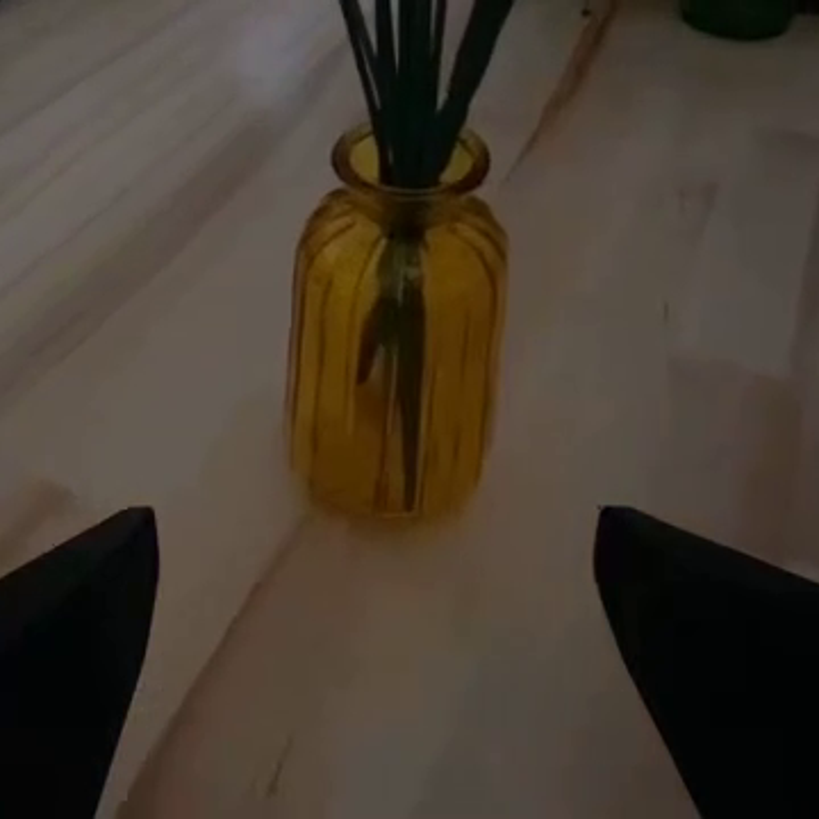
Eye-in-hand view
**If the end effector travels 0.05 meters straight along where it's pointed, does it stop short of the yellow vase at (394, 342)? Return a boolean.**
true

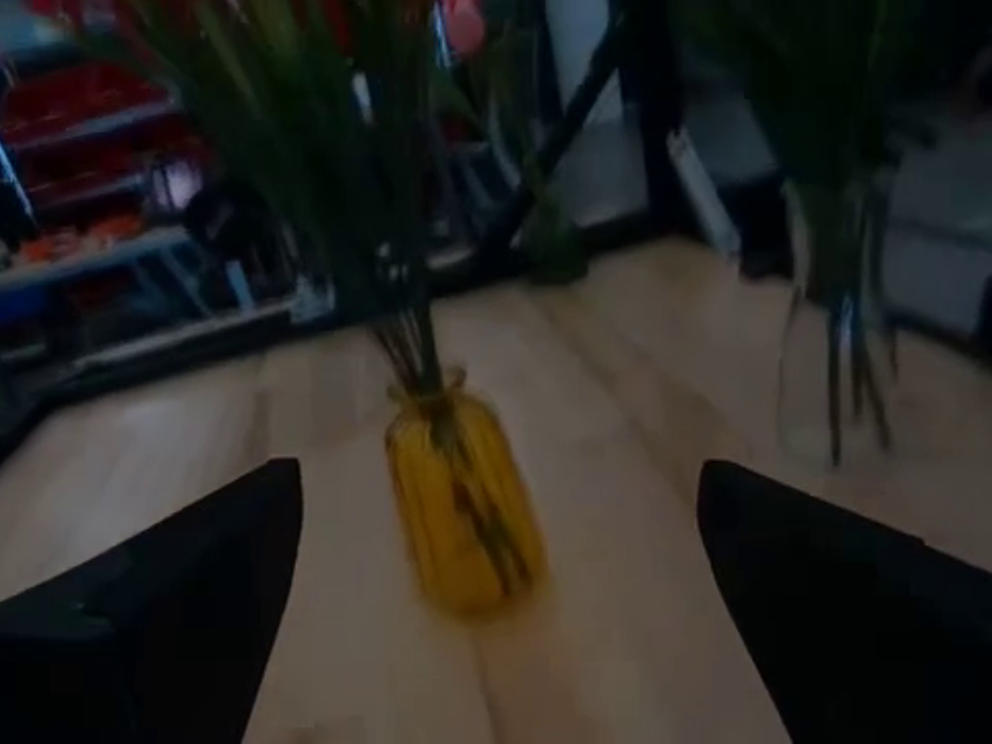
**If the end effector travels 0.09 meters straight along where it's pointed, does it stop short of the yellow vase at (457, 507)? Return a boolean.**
true

